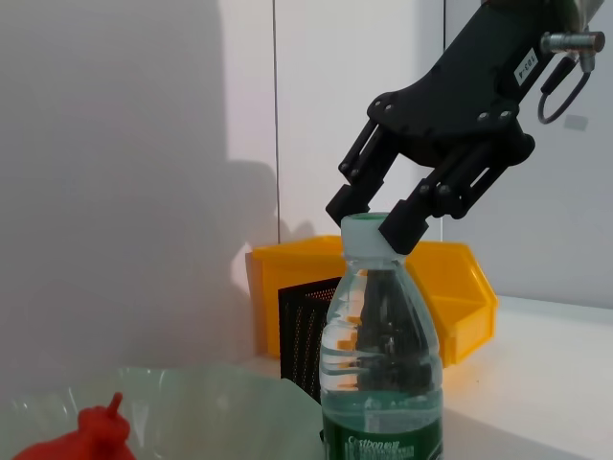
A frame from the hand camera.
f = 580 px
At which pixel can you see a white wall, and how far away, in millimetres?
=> 145,145, 517 millimetres
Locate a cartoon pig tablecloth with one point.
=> No cartoon pig tablecloth visible.
